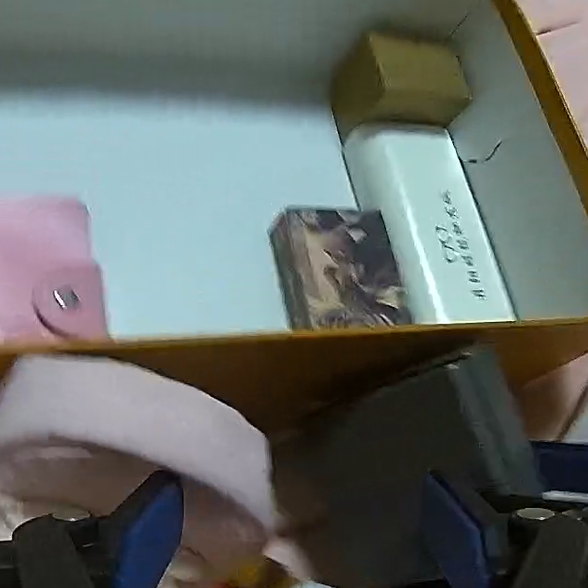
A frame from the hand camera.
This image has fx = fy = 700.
Question: In the photo, compared with the small tan box at (x=392, y=78), is the pink wallet at (x=9, y=267) down or up?
Answer: Down

Question: For the pink wallet at (x=9, y=267) to end up at the small tan box at (x=392, y=78), does it shift right or left?
Answer: Right

